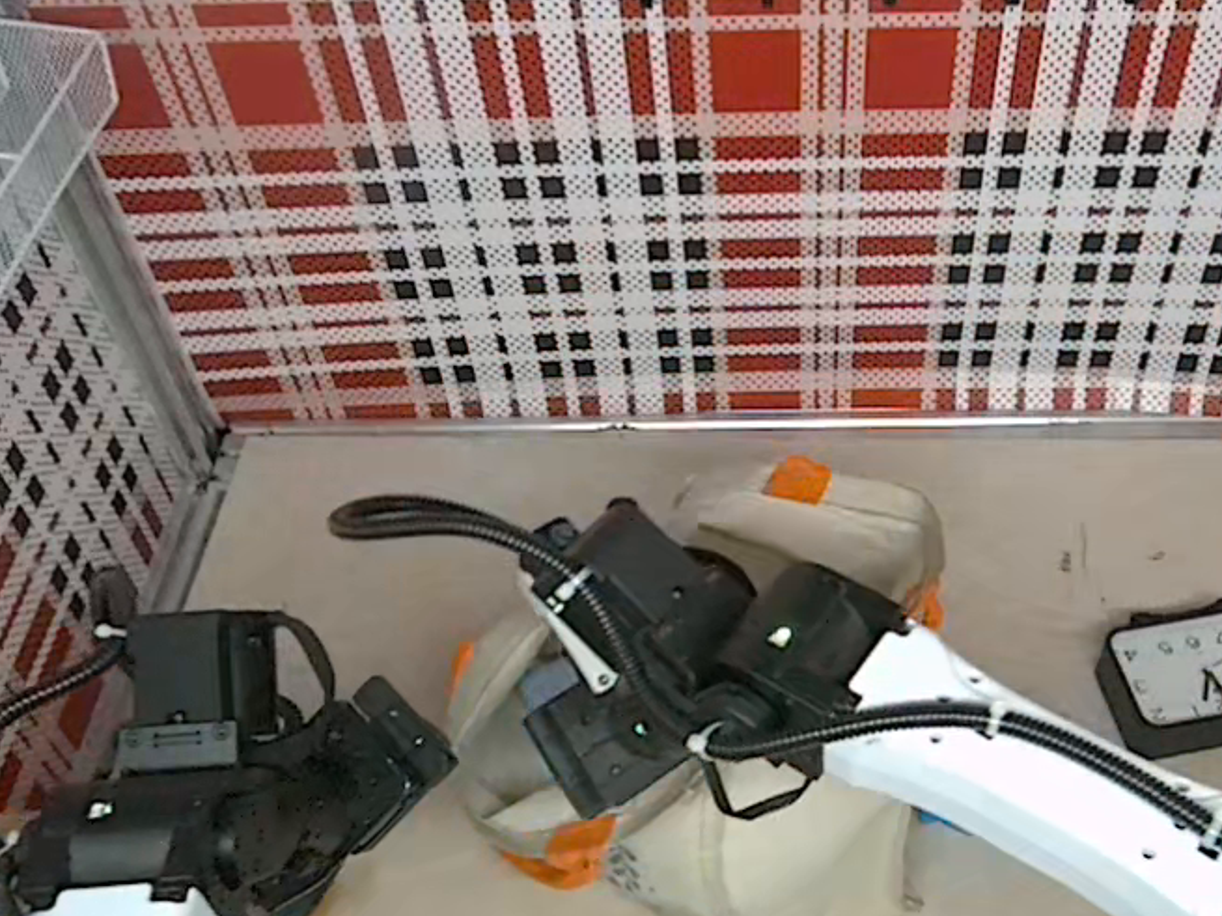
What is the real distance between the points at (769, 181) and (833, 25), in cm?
14.4
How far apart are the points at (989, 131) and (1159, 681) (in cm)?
44.1
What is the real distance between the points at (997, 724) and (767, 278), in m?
0.702
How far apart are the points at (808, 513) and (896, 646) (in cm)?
35.4
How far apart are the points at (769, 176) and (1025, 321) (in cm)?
27.8
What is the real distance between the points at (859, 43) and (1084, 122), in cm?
18.9
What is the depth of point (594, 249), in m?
1.143
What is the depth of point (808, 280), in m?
1.174
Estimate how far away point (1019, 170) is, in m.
1.084
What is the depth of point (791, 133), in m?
1.056
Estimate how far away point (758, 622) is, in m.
0.585
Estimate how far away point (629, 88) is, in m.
1.019
